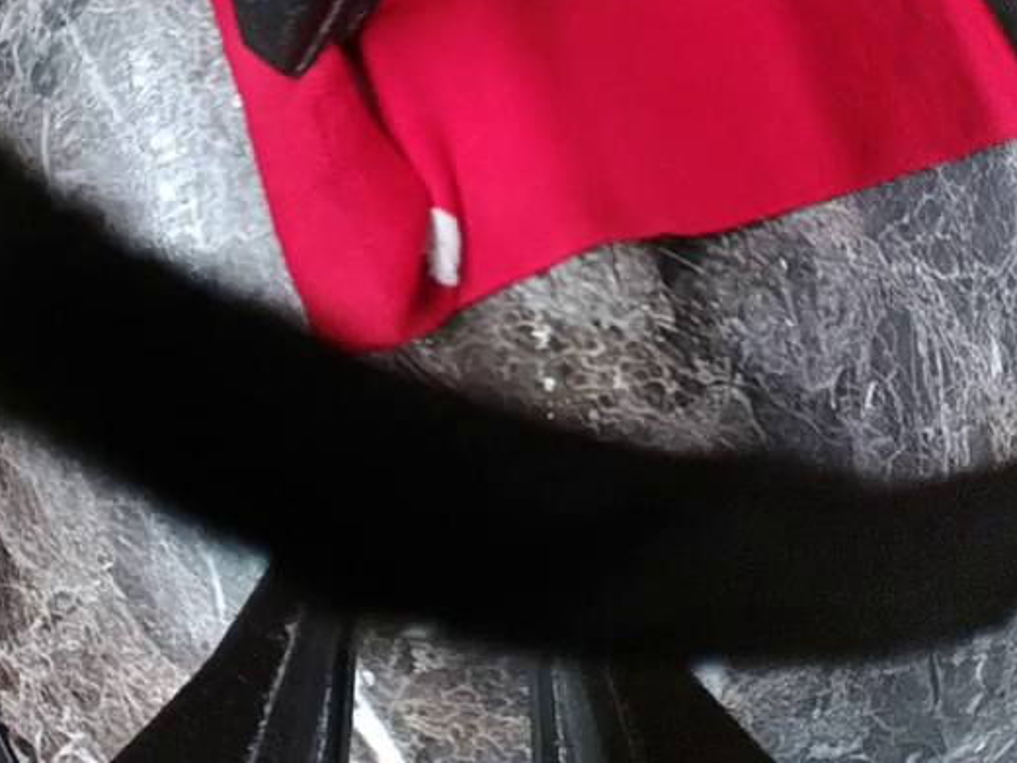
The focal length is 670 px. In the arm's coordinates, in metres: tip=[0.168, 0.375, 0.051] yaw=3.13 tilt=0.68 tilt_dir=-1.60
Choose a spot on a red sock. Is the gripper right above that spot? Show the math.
Red sock: pixel (598, 65)
Going straight down, the gripper lands at: (443, 476)
Gap right in the image ≈ 0.029 m
Gap up in the image ≈ 0.075 m
Image right, in the arm's axes = (cos(yaw), sin(yaw)) = (cos(3.13), sin(3.13)) = (-1.000, 0.012)
Image up, in the arm's axes = (-sin(yaw), cos(yaw)) = (-0.012, -1.000)
Move = gap right × image right + gap up × image up = 0.029 × (-1.000, 0.012) + 0.075 × (-0.012, -1.000) = (-0.030, -0.075) m
New position = tip + move = (0.168, 0.375) + (-0.030, -0.075) = (0.138, 0.300) m
Distance to move = √((-0.030)² + (-0.075)²) = 0.081 m
Lined up (within 0.02 m)? 0.081 ≥ 0.02, so no
